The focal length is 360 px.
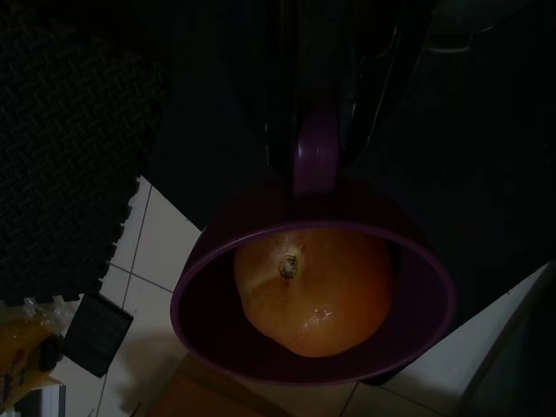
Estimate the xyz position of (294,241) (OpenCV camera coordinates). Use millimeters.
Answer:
(6, 12, 126)

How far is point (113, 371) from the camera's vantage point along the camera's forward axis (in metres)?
0.76

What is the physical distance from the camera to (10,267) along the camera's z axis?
1.928 ft

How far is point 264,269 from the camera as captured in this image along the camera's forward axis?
13.4 cm

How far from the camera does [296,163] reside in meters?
0.09

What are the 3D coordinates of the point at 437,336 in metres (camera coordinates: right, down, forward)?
(0.062, 0.050, 0.139)

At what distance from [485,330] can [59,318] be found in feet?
2.62

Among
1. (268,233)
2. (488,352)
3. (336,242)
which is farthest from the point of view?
(488,352)

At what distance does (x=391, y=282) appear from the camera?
0.15m

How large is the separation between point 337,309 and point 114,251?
65.5 centimetres

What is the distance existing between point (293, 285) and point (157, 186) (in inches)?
23.36

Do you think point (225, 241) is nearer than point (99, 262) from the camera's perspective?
Yes

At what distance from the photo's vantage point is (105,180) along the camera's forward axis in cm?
64.0

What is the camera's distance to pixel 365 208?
0.10 meters

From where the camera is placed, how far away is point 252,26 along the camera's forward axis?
6.2 centimetres

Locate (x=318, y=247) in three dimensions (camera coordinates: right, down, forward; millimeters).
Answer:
(14, 14, 127)

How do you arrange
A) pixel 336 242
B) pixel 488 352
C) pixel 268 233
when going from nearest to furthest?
pixel 268 233, pixel 336 242, pixel 488 352

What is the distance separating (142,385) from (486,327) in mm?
671

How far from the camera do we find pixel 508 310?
583 mm

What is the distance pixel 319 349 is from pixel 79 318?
73.4 centimetres

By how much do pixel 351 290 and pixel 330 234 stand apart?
2.6 centimetres

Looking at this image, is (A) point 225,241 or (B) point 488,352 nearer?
(A) point 225,241

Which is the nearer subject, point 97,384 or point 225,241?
point 225,241
